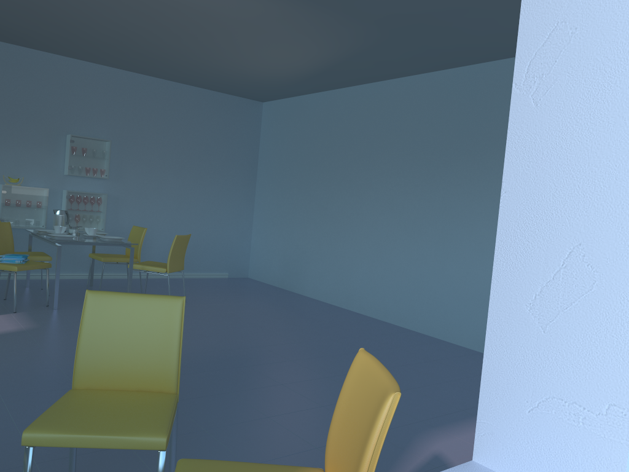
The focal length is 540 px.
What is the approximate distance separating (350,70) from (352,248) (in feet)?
6.13

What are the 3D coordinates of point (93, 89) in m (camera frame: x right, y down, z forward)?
(-2.55, -1.69, 6.29)

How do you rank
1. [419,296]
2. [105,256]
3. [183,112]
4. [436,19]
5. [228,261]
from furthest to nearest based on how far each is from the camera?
[228,261] → [183,112] → [105,256] → [419,296] → [436,19]

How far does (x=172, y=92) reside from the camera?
22.6 ft

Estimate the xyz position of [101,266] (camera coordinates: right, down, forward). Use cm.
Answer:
(-256, 36, 653)

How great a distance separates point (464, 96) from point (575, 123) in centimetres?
456

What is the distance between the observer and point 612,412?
64 cm

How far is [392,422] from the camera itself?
2.80 m

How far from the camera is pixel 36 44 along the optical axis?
5.66 meters

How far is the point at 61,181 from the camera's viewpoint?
6166 mm

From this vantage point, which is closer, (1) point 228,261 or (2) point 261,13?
(2) point 261,13

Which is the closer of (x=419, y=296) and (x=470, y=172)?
(x=470, y=172)

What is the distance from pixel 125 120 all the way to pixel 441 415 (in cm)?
521

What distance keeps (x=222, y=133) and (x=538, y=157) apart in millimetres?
6930

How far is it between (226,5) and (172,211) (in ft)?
11.4

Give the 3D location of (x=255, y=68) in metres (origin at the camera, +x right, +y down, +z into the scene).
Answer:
(-0.63, -1.79, 5.83)

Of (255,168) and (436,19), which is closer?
(436,19)

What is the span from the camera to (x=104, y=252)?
6.54 m

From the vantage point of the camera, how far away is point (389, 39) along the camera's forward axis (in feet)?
14.7

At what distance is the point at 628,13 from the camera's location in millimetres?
644

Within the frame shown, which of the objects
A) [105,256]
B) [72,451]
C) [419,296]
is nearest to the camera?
[72,451]

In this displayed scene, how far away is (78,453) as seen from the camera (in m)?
2.17

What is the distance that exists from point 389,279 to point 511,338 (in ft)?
15.6
